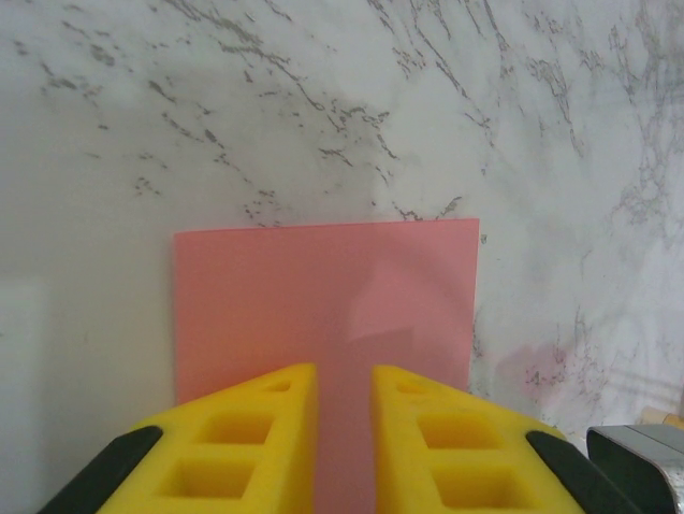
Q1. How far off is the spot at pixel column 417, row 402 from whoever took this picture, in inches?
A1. 2.9 in

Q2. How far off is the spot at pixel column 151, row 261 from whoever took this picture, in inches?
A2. 2.7 in

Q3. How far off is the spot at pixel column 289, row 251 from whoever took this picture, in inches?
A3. 3.5 in

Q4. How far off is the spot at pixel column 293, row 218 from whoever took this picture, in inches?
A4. 3.5 in

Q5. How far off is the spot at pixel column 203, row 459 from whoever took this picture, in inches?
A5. 2.3 in

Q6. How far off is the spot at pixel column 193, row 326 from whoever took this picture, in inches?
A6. 3.0 in

